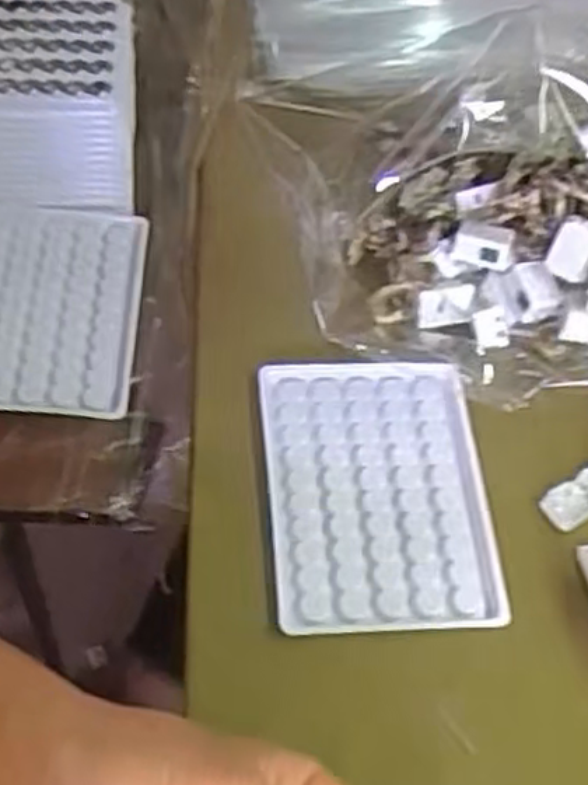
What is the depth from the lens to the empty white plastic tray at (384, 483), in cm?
41.9
